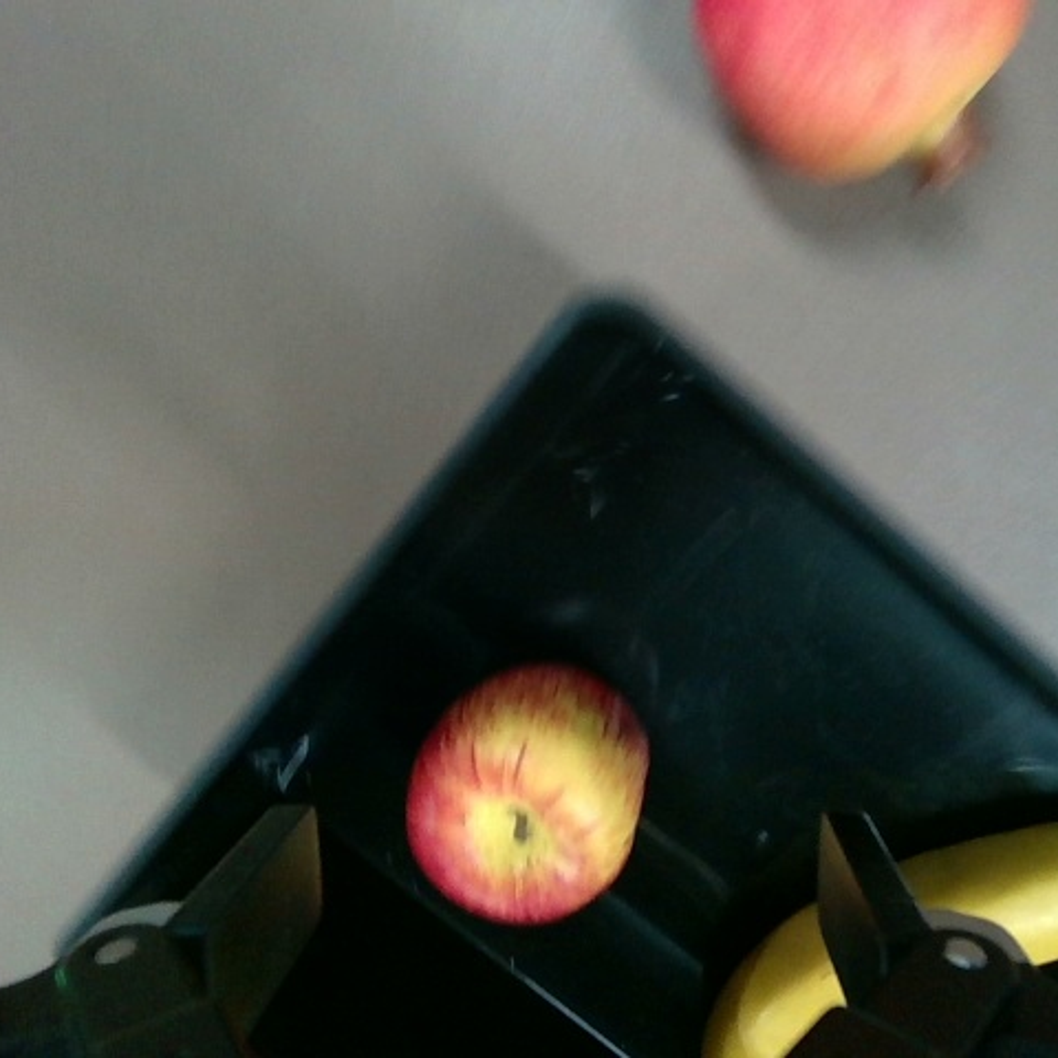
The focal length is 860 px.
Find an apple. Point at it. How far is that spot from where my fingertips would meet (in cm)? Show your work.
Where the fingertips would meet: pixel (568, 861), depth ≈ 16.4 cm
Apple: pixel (530, 772), depth ≈ 23.8 cm
Forward = object depth - fingertip depth = 23.8 - 16.4 = 7.4 cm
Right of the fingertips ≈ -1.5 cm
Down from the fingertips ≈ 0.3 cm
Distance = sqrt(forward^2 + right^2 + down^2) = sqrt(7.4^2 + (-1.5)^2 + 0.3^2) = 7.6 cm
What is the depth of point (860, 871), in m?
0.13
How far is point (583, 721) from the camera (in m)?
0.25
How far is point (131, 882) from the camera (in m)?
0.24
